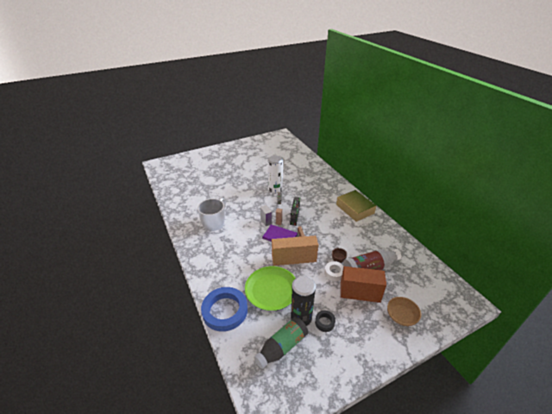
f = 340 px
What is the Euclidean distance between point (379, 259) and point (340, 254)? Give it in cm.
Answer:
12.1
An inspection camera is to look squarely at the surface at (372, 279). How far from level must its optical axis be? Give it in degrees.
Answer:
88
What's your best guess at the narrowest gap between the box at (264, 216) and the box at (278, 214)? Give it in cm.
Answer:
1.0
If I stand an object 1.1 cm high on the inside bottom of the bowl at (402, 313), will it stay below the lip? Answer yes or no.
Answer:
Yes.
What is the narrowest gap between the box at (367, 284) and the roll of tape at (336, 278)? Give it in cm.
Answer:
1.1
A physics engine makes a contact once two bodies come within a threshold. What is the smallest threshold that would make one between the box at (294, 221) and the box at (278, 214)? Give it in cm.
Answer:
2.7
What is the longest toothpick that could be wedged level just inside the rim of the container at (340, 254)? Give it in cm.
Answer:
3.9
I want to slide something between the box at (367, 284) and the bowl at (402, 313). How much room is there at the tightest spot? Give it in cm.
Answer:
1.7
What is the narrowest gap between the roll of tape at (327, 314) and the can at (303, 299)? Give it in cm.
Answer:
0.8
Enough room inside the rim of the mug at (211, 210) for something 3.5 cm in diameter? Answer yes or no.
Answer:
Yes.
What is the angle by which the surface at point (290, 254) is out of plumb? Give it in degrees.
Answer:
0
